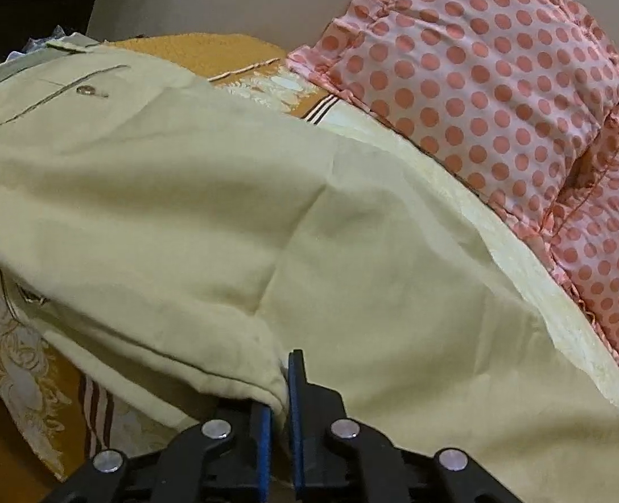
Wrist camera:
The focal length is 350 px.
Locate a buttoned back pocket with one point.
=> x=54, y=93
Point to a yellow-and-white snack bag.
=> I can't spot any yellow-and-white snack bag.
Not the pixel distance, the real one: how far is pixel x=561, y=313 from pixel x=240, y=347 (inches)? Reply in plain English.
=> Straight line: 18.7in.
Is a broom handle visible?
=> No.
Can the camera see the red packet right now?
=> No.
